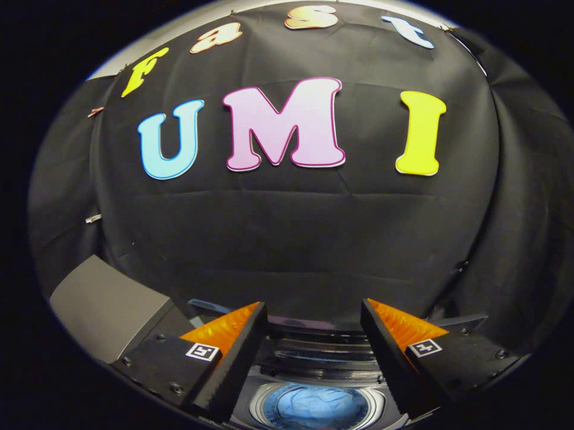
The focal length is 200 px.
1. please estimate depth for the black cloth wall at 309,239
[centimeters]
64.3 cm.
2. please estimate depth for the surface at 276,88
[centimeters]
46.5 cm.
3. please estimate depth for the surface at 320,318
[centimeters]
81.7 cm.
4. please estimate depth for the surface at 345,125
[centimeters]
47.8 cm.
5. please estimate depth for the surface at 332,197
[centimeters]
57.1 cm.
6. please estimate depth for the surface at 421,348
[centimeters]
5.0 cm.
